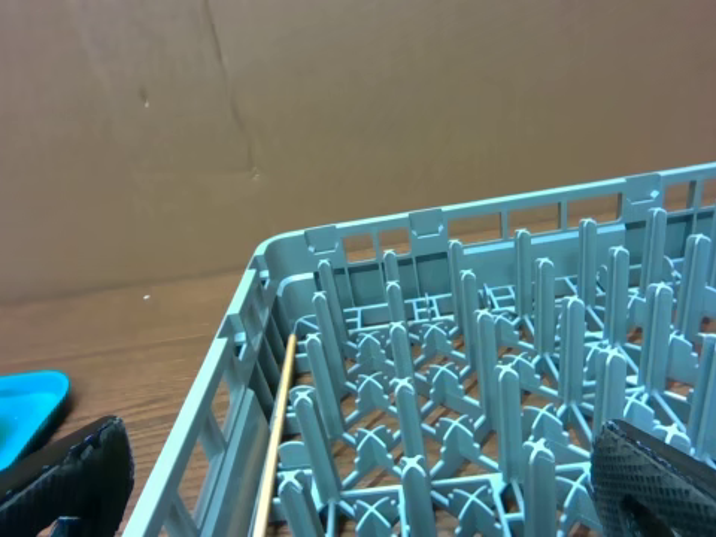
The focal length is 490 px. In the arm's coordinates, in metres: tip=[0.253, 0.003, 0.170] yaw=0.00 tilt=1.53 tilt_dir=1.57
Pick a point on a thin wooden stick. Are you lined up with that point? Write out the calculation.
Thin wooden stick: at (269, 472)
Where the gripper would land if lowered vertically: below the image
Error right in the image: about -0.085 m
Error up in the image: about 0.139 m
Image right, in the arm's axes = (cos(yaw), sin(yaw)) = (cos(0.00), sin(0.00)) = (1.000, 0.000)
Image up, in the arm's axes = (-sin(yaw), cos(yaw)) = (0.000, 1.000)
Move = error right * image right + error up * image up = -0.085 * (1.000, 0.000) + 0.139 * (0.000, 1.000) = (-0.085, 0.139) m
Target = tip + move = (0.253, 0.003) + (-0.085, 0.139) = (0.168, 0.142) m
Distance to move = sqrt((-0.085)^2 + 0.139^2) = 0.163 m
Lined up (within 0.02 m)? 0.163 >= 0.02, so no
